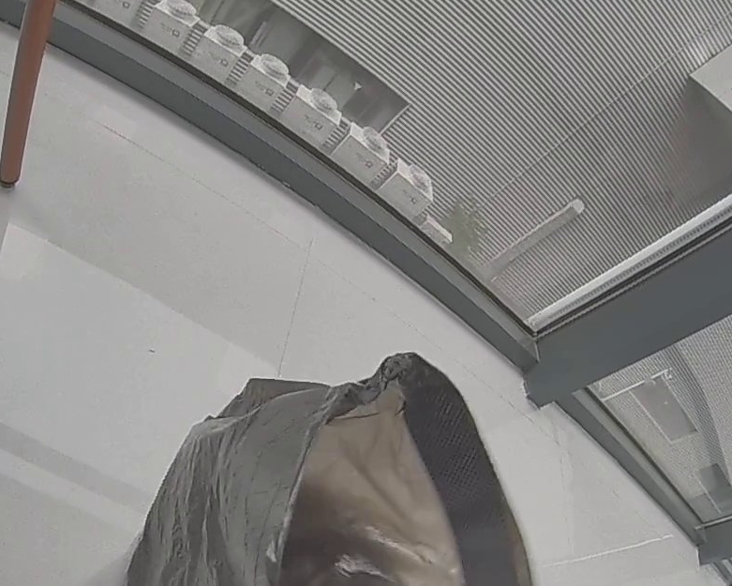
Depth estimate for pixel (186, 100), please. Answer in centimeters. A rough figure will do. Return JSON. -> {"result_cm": 76}
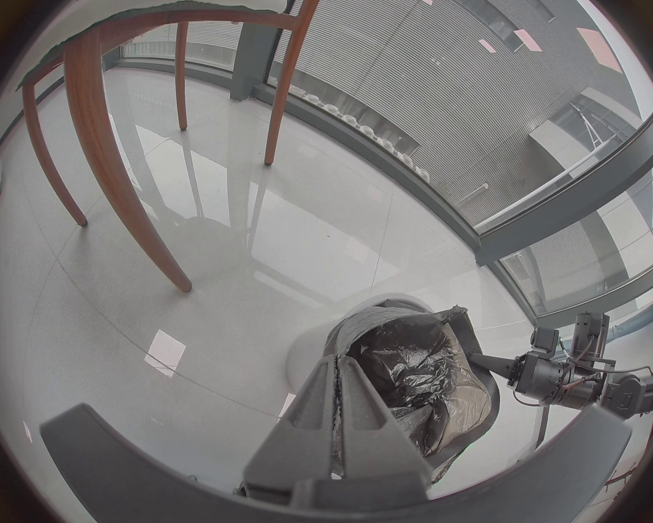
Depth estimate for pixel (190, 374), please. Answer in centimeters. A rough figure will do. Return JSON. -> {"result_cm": 26}
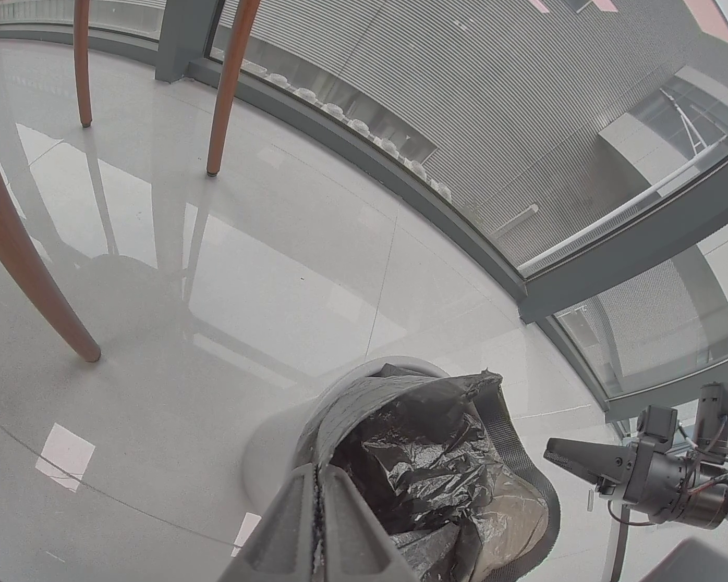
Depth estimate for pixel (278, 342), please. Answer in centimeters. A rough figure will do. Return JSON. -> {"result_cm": 39}
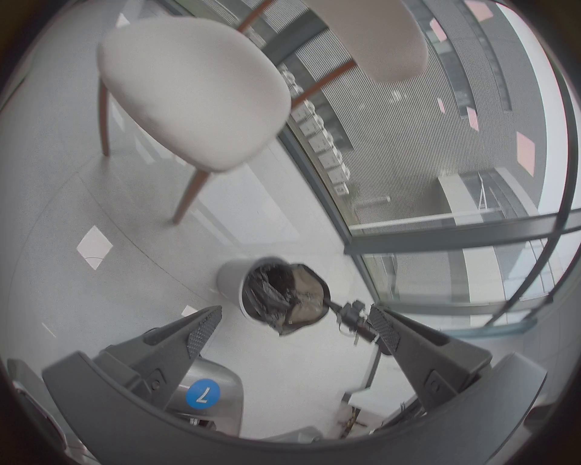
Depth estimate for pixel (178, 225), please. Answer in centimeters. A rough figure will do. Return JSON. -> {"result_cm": 48}
